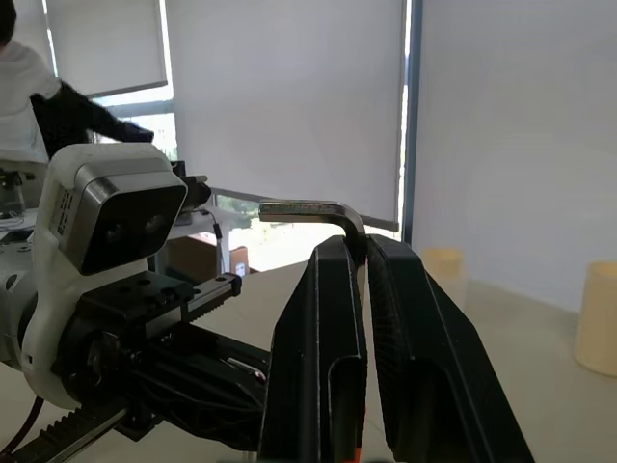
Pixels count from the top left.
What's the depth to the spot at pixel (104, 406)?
13.8 centimetres
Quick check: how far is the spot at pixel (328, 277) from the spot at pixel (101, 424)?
11.4 centimetres
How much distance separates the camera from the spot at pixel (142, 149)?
15.3 centimetres
